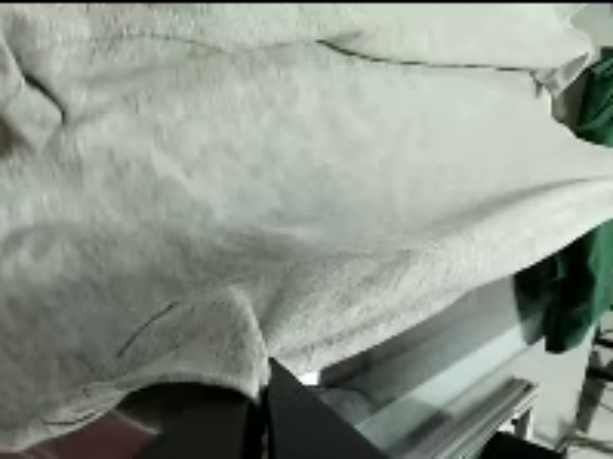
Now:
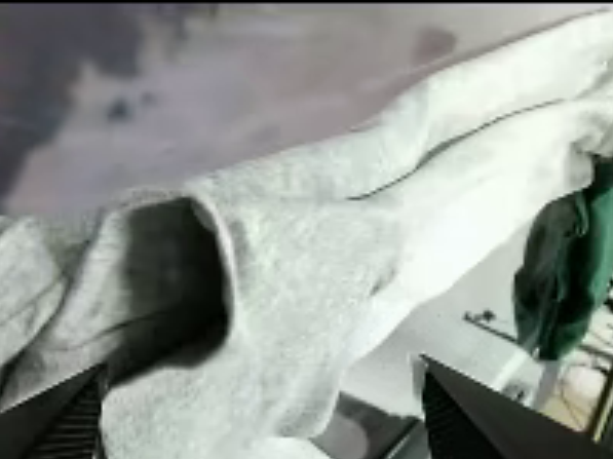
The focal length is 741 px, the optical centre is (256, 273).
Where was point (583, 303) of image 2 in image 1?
[584, 283]
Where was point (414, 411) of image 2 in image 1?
[396, 319]
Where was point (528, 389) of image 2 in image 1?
[537, 388]
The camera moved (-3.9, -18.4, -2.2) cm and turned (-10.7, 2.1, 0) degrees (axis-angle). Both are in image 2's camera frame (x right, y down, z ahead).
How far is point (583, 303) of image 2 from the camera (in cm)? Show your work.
Match in image 1: (584, 283)
Lens distortion: small
Without the rotation = (584, 283) rotated by (10.7, -2.1, 0) degrees = (557, 144)
Shift in y = 144 - 303 = -159 px
Pixels from centre = 144 - 273 = -129 px
Depth = (focal length × move down - pixels from centre × move ahead) / shift = (741 × (-18.4) - (-129) × (-2.2)) / (-159) = (-13634.4 - 283.8) / (-159) = -13918.2 / (-159) = 87.5 cm
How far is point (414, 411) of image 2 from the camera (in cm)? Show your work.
Match in image 1: (396, 319)
Lens distortion: small
Without the rotation = (396, 319) rotated by (10.7, -2.1, 0) degrees = (369, 180)
Shift in y = 180 - 411 = -231 px
Pixels from centre = 180 - 273 = -93 px
Depth = (focal length × move down - pixels from centre × move ahead) / shift = (741 × (-18.4) - (-93) × (-2.2)) / (-231) = (-13634.4 - 204.6) / (-231) = -13839 / (-231) = 59.9 cm
